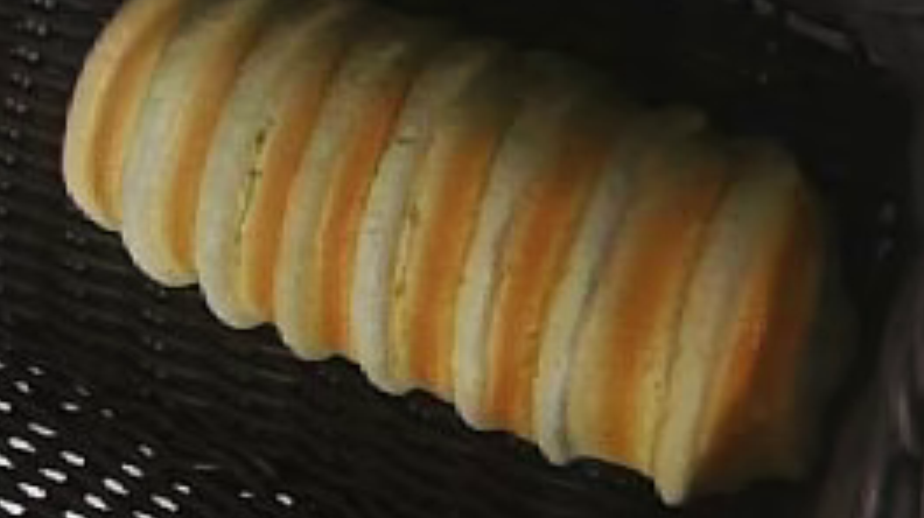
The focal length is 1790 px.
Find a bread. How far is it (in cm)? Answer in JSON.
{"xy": [530, 250], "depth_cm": 26.4}
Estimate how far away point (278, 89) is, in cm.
28.1
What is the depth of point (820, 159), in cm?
29.3
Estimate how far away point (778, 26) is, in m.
0.294
